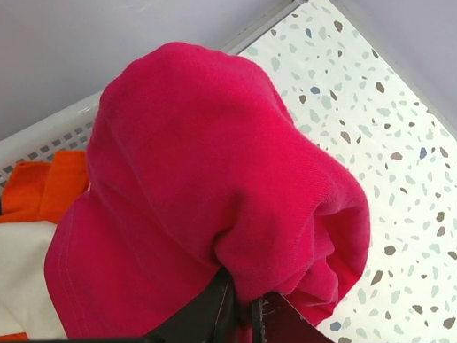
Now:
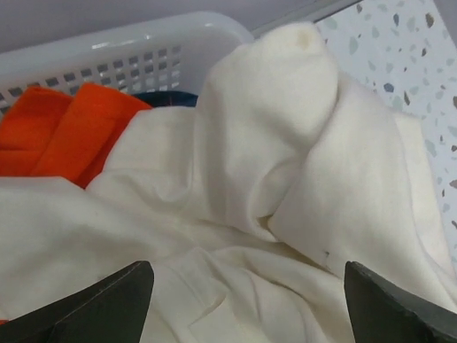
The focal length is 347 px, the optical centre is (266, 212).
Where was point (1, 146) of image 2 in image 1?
[5, 211]
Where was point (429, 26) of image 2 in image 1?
[339, 30]
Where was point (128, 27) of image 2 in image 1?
[79, 103]
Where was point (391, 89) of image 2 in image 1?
[318, 91]
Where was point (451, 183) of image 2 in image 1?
[391, 156]
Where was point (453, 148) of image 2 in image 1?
[386, 126]
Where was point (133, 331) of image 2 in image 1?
on the gripper
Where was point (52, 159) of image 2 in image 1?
[44, 211]
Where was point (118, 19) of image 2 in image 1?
[72, 97]
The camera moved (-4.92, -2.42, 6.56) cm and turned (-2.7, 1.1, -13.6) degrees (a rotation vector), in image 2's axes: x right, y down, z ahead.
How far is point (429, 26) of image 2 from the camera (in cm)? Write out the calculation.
Same point in image 1: (339, 30)
Lens distortion: small
Corrected for the turn = (339, 30) rotated by (2.7, -1.1, 13.6) degrees = (377, 32)
Disparity in x = 377 − 429 = -52 px
Pixels from centre = 377 − 266 = 111 px
Depth = (focal length × move right − pixels from centre × move ahead) ÷ disparity = (347 × (-4.92) − 111 × 6.56) ÷ (-52) = (-1707.24 − 728.16) ÷ (-52) = -2435.4 ÷ (-52) = 46.8 cm
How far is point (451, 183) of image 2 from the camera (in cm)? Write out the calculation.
Same point in image 1: (391, 156)
Lens distortion: small
Corrected for the turn = (391, 156) rotated by (2.7, -1.1, 13.6) degrees = (396, 170)
Disparity in x = 396 − 451 = -55 px
Pixels from centre = 396 − 266 = 130 px
Depth = (focal length × move right − pixels from centre × move ahead) ÷ disparity = (347 × (-4.92) − 130 × 6.56) ÷ (-55) = (-1707.24 − 852.8) ÷ (-55) = -2560.04 ÷ (-55) = 46.5 cm
